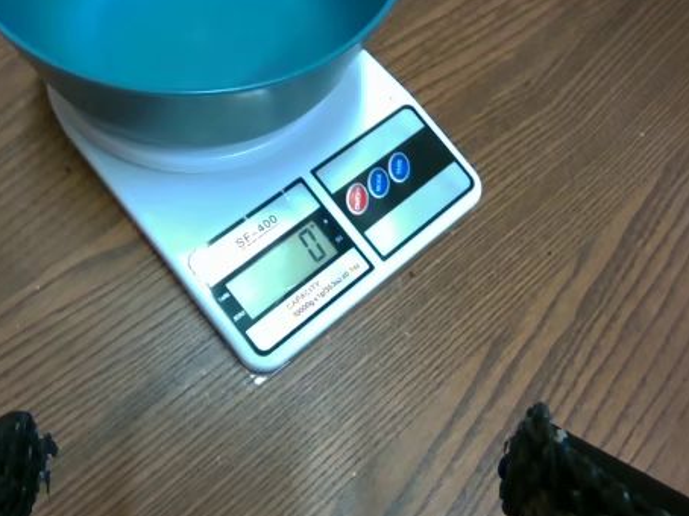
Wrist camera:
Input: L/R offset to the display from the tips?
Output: right by 0.9 cm
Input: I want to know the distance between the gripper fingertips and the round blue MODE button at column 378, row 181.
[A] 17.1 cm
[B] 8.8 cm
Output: A
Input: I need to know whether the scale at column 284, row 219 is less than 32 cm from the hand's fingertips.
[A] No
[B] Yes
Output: B
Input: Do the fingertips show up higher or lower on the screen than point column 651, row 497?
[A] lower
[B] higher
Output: B
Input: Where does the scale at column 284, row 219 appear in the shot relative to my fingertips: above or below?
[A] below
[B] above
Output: B
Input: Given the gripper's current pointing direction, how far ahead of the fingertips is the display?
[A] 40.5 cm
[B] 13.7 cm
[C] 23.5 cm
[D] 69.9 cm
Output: B
